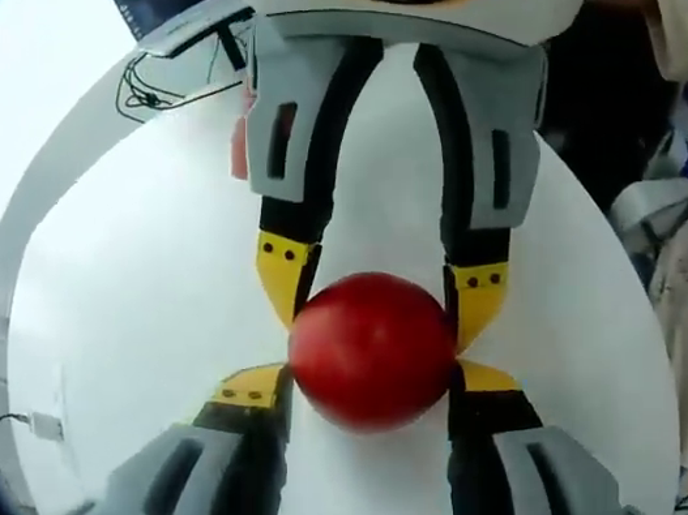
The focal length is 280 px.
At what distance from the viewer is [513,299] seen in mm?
131

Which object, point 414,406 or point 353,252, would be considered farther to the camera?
point 353,252

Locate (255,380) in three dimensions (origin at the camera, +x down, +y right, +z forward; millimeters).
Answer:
(46, -34, 94)

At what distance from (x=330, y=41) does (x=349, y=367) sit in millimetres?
110

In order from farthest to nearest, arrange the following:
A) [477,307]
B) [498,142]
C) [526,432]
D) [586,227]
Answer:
[586,227] > [477,307] > [498,142] > [526,432]

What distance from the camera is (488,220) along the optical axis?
0.296 feet

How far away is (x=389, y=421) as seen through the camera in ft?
0.310

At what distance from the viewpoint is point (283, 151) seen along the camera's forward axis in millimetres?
95

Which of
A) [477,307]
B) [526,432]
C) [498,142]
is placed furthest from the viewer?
[477,307]

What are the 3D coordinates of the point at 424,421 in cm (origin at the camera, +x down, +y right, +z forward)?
(8.2, 3.9, 11.5)

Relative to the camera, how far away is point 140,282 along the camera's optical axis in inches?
7.76

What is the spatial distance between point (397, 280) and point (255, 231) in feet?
0.384

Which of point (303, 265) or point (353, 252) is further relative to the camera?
point (353, 252)

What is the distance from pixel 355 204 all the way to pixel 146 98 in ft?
1.824

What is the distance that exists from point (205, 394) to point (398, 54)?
16.09 inches

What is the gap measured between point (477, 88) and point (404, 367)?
0.097 metres

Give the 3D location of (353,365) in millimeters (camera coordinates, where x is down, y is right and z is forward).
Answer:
(38, 3, 92)

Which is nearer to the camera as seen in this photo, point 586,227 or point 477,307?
point 477,307

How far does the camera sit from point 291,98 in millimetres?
82

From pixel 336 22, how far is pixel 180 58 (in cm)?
81.4

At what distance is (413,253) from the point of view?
15.7 centimetres

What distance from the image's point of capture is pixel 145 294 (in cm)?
18.9

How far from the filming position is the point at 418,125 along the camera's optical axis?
206mm
